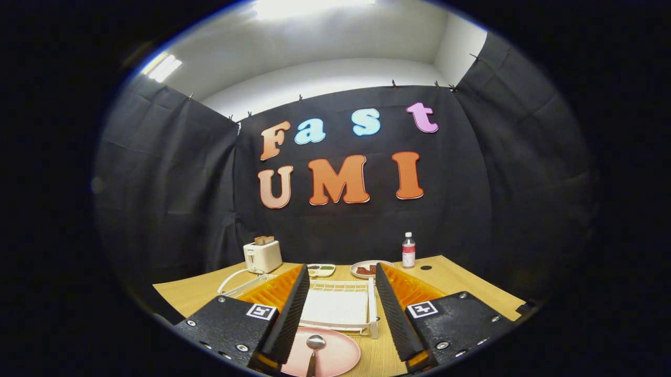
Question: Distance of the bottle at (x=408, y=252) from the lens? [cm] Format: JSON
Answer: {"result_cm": 66.4}

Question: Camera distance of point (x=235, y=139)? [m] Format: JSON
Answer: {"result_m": 1.199}

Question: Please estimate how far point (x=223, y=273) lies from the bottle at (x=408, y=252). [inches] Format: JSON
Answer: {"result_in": 34.1}

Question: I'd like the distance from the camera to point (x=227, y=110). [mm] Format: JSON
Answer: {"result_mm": 1487}

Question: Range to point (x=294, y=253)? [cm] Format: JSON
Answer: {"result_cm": 96.4}

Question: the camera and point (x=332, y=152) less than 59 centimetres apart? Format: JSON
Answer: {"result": false}

